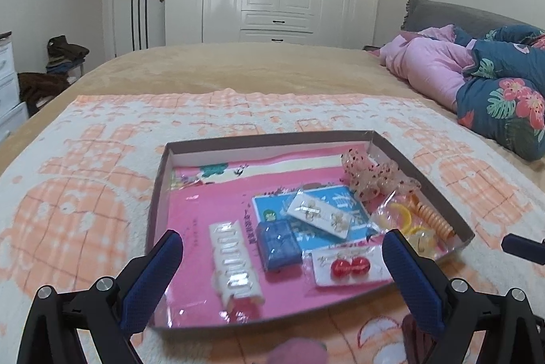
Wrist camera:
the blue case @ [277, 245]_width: 3.3 cm
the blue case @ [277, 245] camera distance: 19.3 cm
